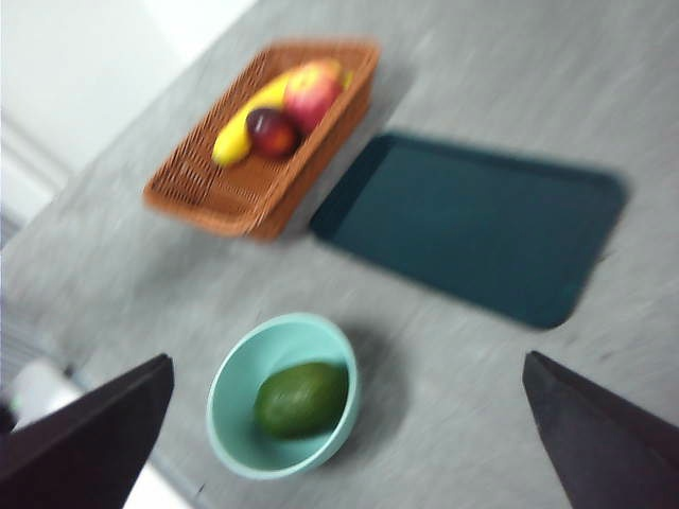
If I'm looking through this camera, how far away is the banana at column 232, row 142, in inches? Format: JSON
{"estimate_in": 22.3}
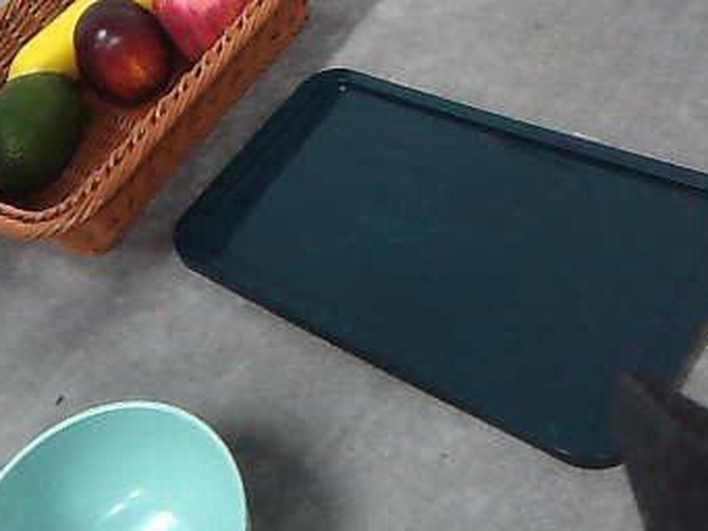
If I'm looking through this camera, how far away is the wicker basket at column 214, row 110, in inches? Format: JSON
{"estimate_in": 22.0}
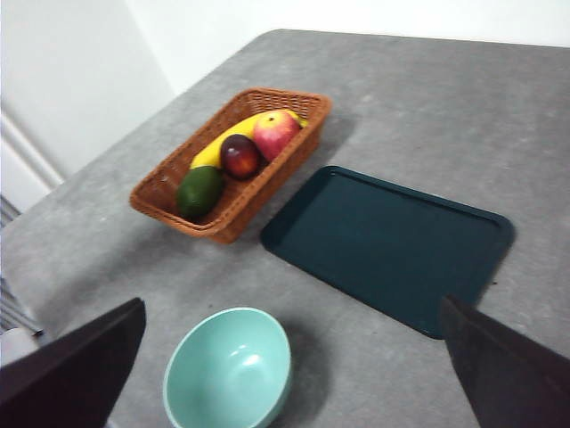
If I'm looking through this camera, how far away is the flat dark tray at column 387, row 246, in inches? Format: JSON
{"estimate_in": 18.1}
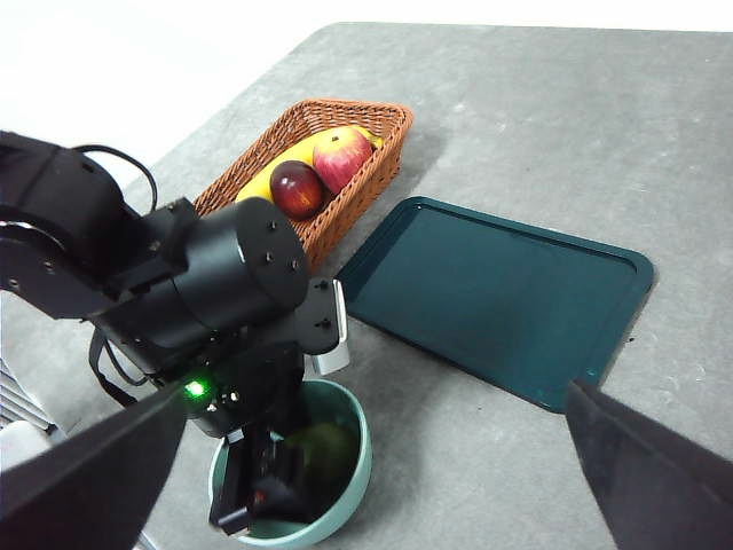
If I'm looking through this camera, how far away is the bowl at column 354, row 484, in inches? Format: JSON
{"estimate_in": 12.7}
